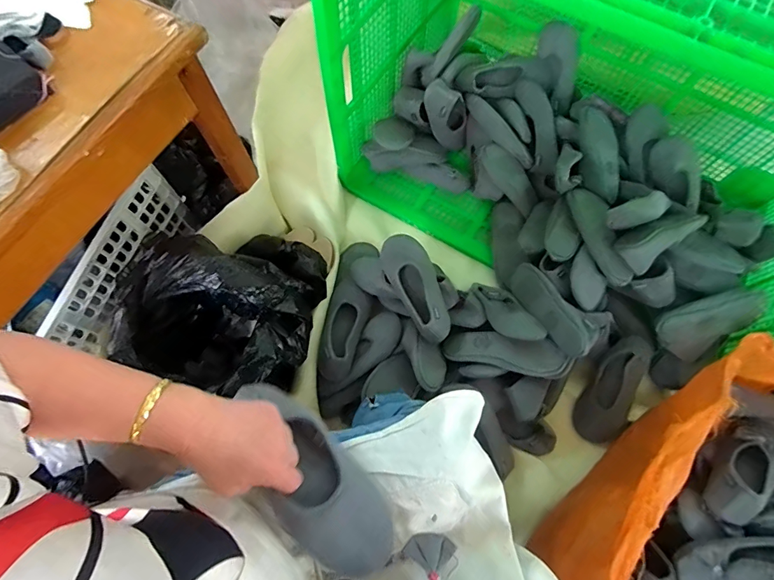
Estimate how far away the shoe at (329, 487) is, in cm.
47.8
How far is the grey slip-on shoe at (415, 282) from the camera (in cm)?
87.7
